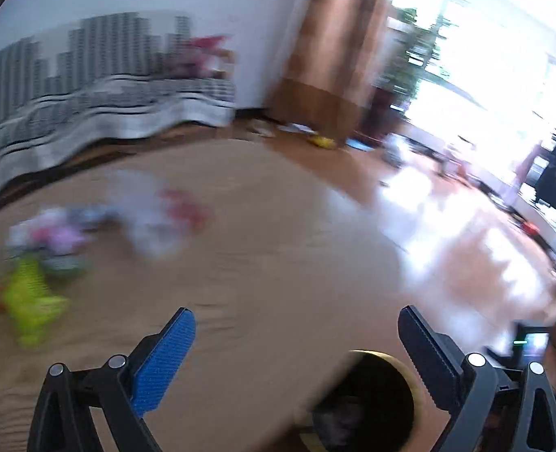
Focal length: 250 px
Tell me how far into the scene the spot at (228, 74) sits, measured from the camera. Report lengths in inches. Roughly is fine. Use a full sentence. The spot at (228, 74) lies at roughly 42 inches from the camera.
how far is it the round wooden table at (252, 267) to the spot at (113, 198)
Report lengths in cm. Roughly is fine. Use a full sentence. The straight-line distance between the round wooden table at (252, 267) and the spot at (113, 198) is 26 centimetres.
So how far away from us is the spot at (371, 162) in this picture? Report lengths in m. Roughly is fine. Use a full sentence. The z-distance from the camera to the spot at (371, 162) is 1.96 metres.
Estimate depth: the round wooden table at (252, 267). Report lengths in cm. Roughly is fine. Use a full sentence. The distance between the lens and the round wooden table at (252, 267) is 29 centimetres.
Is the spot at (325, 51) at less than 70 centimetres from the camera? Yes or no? No
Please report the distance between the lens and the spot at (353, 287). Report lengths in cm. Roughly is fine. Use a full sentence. From the lens, the spot at (353, 287) is about 30 centimetres away.
